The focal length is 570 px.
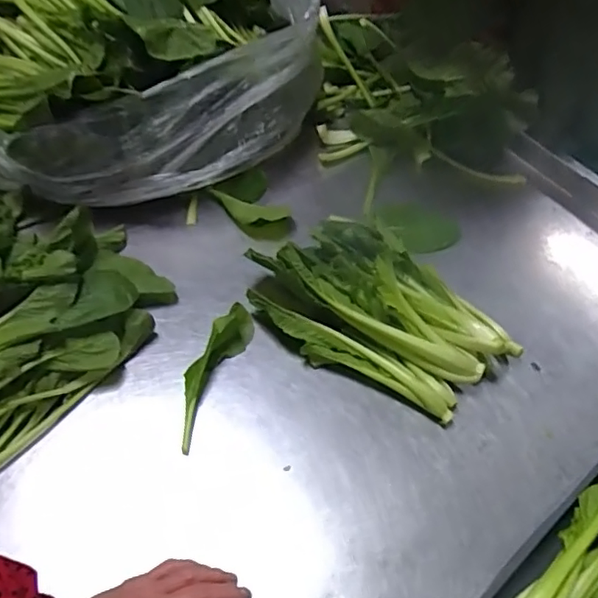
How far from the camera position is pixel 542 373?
666 mm

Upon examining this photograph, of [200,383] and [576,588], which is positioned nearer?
[576,588]

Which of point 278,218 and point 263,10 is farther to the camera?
point 263,10

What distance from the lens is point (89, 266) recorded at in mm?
661

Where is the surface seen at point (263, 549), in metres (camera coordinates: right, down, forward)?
(-0.033, 0.235, 0.525)

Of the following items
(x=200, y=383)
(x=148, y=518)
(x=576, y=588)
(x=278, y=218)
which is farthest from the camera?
(x=278, y=218)

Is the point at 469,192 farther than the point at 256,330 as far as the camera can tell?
Yes

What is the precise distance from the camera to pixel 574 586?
378mm

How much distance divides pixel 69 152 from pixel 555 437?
2.101 ft

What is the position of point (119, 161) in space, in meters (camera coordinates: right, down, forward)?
(-0.219, -0.167, 0.713)

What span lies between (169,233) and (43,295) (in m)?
0.221

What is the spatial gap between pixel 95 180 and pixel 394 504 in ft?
1.709

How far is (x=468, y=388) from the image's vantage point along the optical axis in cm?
64.8

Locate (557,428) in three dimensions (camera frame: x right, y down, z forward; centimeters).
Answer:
(27.6, 14.0, 60.2)

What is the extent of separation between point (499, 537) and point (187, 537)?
29.7 cm

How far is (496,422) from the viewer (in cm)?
62.0

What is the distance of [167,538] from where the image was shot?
0.533 m

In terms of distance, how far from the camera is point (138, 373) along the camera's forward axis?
24.98 inches

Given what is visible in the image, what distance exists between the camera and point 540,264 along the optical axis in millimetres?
765

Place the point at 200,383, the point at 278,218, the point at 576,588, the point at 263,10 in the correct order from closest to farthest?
the point at 576,588 → the point at 200,383 → the point at 278,218 → the point at 263,10

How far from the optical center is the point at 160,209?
30.69 inches

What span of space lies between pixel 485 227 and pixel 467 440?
32.3 centimetres

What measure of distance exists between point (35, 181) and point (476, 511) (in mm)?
638
